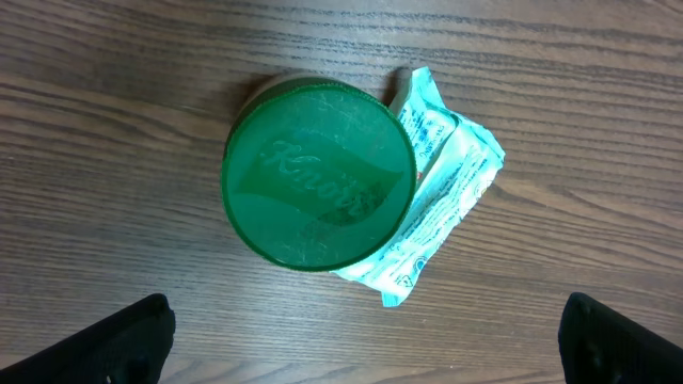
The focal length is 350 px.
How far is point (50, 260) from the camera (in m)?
0.188
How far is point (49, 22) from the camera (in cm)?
15.3
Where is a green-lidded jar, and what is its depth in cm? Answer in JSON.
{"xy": [318, 171], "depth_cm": 11.3}
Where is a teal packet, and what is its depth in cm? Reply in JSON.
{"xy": [459, 150], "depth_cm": 17.6}
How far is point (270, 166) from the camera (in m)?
0.109
